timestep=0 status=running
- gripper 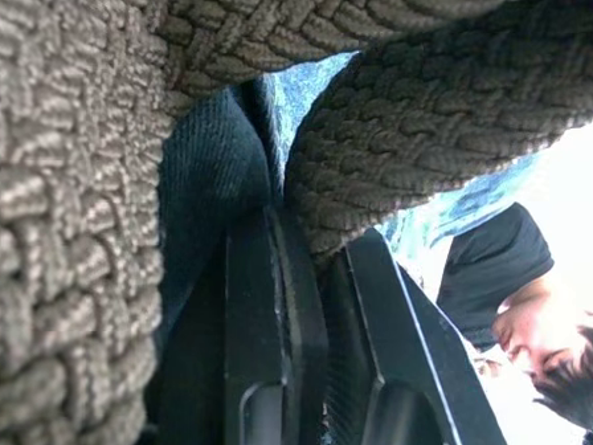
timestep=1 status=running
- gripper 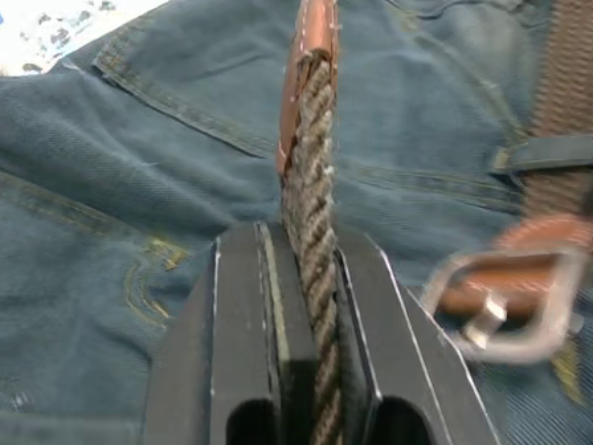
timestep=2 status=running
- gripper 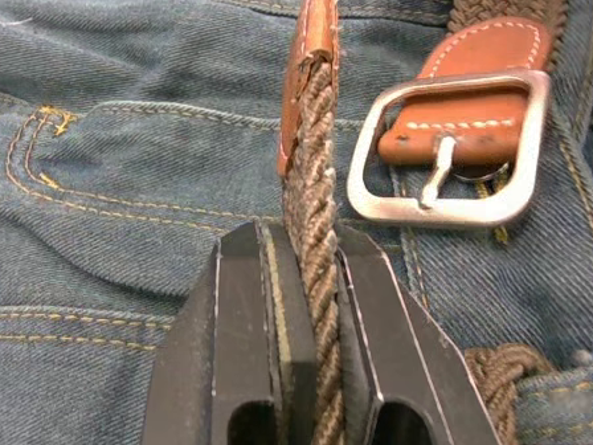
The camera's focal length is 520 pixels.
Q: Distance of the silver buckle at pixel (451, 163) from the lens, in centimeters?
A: 11.2
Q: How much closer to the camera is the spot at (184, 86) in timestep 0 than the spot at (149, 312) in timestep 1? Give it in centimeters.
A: 12.7
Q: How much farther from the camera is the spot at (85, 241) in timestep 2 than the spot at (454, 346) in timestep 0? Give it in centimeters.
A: 5.0
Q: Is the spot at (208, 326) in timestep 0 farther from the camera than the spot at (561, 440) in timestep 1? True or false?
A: false
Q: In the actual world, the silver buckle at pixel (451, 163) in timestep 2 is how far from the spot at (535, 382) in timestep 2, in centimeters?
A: 4.6
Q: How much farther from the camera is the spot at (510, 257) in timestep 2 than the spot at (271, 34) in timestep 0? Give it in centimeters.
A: 4.0
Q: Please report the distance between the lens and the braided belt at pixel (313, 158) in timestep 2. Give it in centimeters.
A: 7.7
